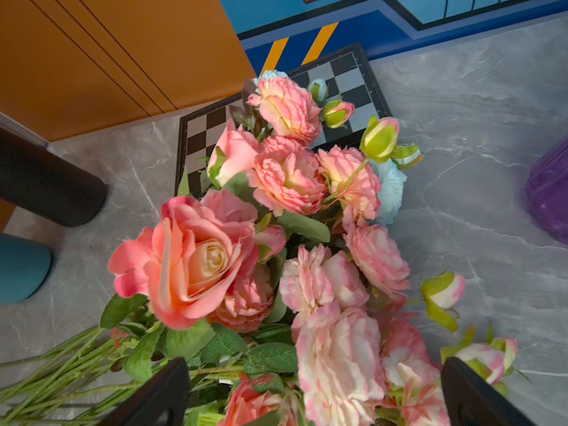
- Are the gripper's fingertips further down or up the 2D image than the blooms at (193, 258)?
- down
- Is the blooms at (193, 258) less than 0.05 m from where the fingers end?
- no
